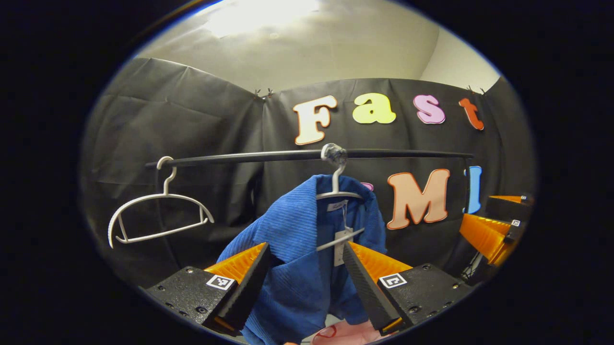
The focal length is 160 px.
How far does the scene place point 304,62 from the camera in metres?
1.08

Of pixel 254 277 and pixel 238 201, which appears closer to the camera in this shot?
pixel 254 277

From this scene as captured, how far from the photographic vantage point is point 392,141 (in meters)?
0.63

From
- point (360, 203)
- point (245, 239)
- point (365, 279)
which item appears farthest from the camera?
point (360, 203)

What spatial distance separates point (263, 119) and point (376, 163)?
28.06 inches

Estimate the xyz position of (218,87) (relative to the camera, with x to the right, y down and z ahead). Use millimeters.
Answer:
(-468, -524, 586)

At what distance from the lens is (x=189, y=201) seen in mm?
522

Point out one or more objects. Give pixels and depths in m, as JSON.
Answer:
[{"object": "blue shirt", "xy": [297, 248], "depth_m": 0.141}, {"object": "black rail", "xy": [268, 156], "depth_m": 0.233}]

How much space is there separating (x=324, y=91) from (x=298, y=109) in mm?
192

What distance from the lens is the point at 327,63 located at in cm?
105.2

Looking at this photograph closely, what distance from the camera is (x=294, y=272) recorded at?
0.414ft

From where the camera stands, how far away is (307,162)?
76.3 centimetres

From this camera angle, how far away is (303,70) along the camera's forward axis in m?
1.09

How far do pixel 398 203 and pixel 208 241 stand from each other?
2.958 ft

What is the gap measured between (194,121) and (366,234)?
0.79 meters

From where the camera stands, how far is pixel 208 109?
56.8cm

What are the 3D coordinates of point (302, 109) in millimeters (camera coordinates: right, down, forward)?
(-28, -414, 781)

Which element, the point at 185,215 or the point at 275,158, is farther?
the point at 185,215
